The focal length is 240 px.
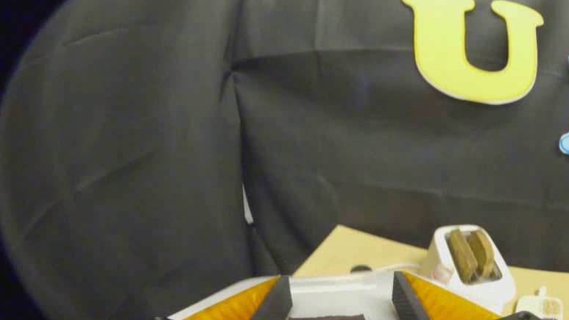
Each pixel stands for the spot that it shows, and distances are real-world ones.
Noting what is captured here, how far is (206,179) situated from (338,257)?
431mm

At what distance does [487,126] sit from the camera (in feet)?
1.043

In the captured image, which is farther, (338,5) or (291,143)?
(291,143)

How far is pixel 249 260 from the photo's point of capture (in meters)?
0.825

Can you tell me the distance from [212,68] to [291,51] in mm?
231

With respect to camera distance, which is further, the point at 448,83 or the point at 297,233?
the point at 297,233

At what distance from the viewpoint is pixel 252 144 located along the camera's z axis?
66.2cm

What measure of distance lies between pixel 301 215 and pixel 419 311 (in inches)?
23.68

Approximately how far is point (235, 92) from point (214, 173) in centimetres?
26.8

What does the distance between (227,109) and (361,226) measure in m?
0.516

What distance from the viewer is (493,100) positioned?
0.294 m

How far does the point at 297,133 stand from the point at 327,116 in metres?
0.096

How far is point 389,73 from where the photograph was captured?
40.7 cm

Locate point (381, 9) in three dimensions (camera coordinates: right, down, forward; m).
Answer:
(0.171, -0.358, 0.360)

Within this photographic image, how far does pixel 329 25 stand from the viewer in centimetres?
43.7

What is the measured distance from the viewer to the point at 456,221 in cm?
41.8

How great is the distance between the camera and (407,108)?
410 millimetres

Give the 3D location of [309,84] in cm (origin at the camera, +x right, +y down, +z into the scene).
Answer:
(5.1, -19.6, 51.5)

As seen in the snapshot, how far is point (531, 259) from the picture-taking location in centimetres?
29.1

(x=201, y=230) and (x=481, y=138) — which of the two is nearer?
(x=481, y=138)

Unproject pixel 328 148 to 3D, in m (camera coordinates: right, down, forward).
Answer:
(0.103, -0.030, 0.542)
